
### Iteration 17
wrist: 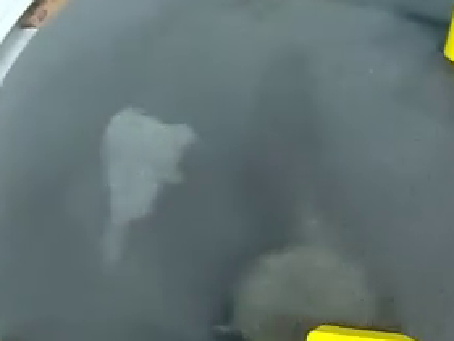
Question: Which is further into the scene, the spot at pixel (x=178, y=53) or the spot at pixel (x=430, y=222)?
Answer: spot at pixel (x=178, y=53)

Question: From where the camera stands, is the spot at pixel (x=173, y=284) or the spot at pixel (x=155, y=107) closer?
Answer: spot at pixel (x=173, y=284)

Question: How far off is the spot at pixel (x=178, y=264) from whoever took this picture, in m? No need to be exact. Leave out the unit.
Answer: 0.13

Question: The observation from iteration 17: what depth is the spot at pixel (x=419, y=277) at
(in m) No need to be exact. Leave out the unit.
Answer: 0.10

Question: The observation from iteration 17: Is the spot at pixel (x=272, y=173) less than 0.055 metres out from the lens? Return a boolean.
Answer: false


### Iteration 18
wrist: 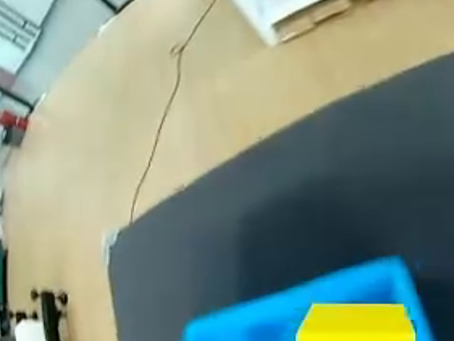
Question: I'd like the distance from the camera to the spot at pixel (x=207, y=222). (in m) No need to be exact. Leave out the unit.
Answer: 0.35

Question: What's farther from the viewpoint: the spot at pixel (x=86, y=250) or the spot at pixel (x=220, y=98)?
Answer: spot at pixel (x=86, y=250)

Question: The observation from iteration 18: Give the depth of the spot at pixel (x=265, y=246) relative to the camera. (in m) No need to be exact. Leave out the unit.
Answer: 0.30

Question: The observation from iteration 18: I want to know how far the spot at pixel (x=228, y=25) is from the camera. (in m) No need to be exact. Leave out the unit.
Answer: 1.69

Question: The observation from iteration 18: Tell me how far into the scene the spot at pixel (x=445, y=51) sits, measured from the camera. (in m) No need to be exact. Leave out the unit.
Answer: 1.00

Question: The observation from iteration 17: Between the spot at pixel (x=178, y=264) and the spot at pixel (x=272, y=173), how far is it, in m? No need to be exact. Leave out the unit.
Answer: 0.05

